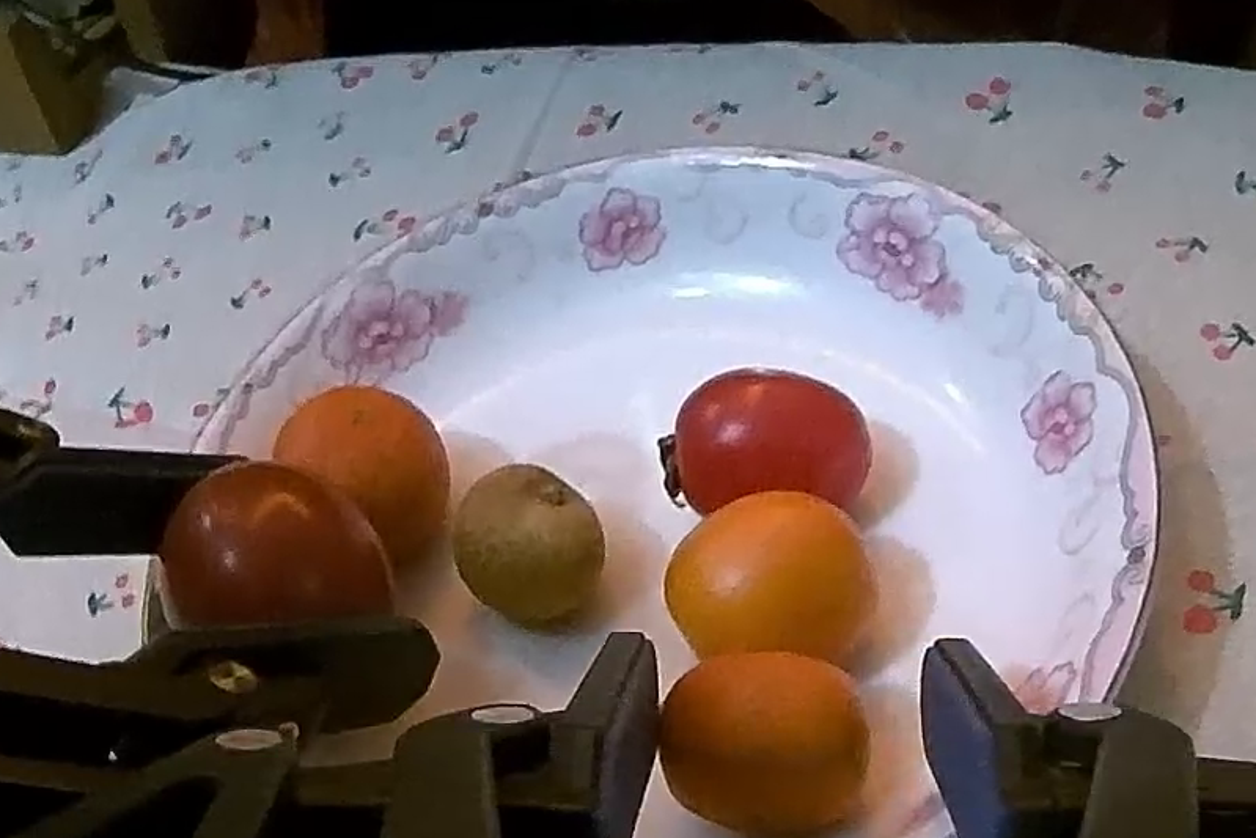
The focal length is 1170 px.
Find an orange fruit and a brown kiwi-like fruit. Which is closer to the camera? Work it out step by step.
Orange fruit: pixel (764, 736), depth ≈ 13.6 cm
Brown kiwi-like fruit: pixel (530, 540), depth ≈ 19.4 cm
Compare the depths: 13.6 < 19.4
Closer: orange fruit
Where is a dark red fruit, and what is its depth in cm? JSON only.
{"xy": [271, 549], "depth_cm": 16.4}
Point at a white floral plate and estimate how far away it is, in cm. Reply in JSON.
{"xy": [939, 310], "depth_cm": 23.0}
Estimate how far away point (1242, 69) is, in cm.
30.8
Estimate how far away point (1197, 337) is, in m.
0.243
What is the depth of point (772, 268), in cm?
25.1
